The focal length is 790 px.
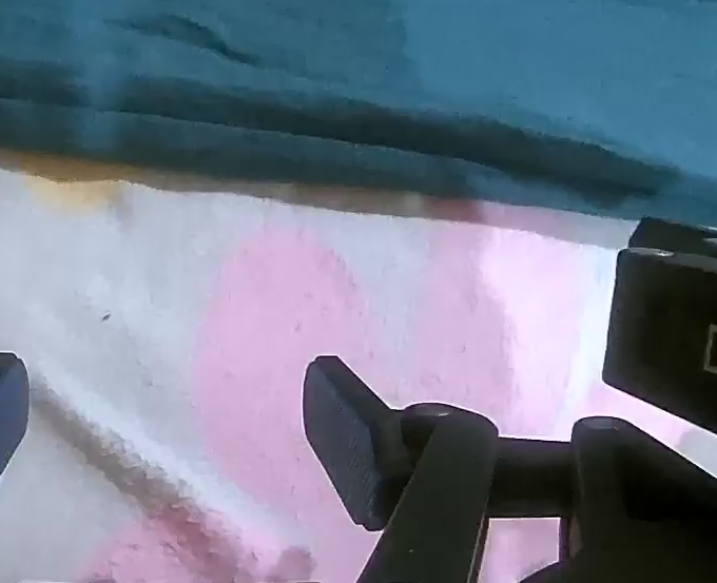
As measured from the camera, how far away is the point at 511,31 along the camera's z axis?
32.1cm

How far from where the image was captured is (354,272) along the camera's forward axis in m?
0.282

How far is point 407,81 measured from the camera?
0.986 feet

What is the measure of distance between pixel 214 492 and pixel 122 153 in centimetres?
12.7

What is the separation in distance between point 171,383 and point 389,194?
10.5cm

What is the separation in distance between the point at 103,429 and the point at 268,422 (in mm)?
54

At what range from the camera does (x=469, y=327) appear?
281mm

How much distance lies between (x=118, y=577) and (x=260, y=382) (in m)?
0.079

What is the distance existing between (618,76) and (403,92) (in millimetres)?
102

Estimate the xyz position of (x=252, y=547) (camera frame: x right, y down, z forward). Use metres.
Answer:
(-0.031, 0.082, 0.244)

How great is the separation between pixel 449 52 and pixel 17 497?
0.231 metres

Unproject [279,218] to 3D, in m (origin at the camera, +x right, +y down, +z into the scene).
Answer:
(-0.028, -0.026, 0.285)

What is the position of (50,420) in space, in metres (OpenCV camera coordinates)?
(-0.099, 0.044, 0.247)

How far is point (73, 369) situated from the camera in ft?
0.834

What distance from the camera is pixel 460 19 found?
1.039ft

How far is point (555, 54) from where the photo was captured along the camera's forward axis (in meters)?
0.321

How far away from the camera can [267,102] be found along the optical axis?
28.6 cm

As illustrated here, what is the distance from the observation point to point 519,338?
28.3cm
